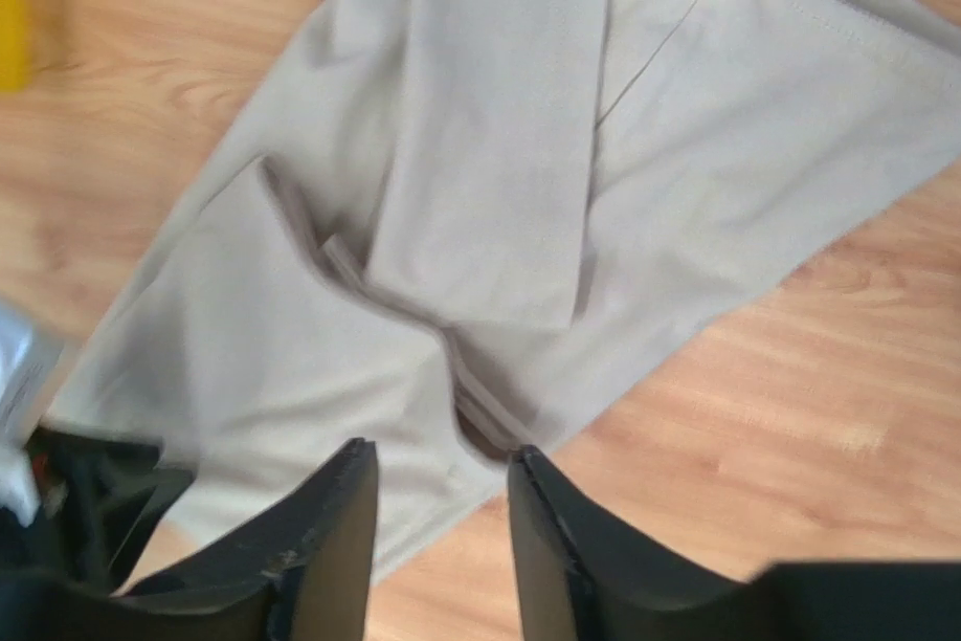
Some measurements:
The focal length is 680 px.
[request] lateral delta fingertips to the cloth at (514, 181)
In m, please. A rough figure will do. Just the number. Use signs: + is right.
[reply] +0.03
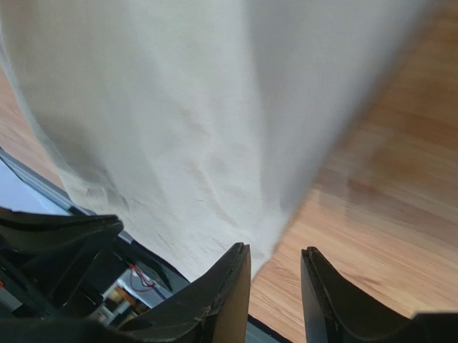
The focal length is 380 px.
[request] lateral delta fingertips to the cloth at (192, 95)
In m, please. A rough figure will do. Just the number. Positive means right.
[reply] -0.03
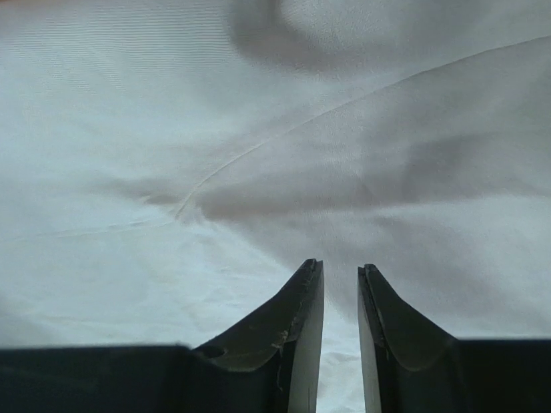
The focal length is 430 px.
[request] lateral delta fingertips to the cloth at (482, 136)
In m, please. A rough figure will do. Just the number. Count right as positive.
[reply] +0.06
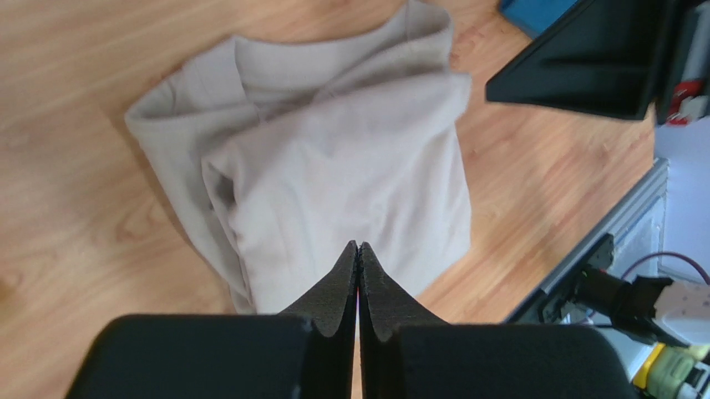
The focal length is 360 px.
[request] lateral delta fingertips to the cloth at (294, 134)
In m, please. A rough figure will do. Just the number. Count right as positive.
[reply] -0.04
